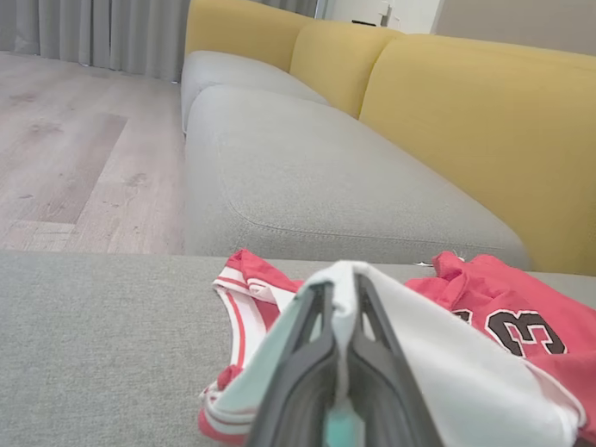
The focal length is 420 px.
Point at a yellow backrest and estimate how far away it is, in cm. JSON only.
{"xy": [593, 145], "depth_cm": 71.4}
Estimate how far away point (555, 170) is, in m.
0.78
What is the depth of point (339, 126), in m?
1.18
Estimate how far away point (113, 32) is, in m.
2.92
